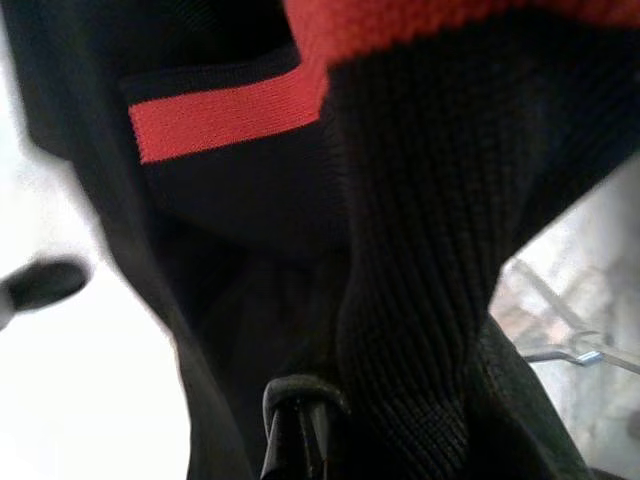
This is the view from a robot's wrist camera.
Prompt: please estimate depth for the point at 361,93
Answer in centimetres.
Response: 5.6 cm.

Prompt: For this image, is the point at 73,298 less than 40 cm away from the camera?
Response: Nope.

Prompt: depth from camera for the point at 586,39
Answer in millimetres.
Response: 52 mm.

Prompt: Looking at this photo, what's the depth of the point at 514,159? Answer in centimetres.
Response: 5.4 cm.

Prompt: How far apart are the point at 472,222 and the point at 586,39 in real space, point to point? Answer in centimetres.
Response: 2.7 cm.

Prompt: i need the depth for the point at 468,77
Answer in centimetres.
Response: 5.1 cm.

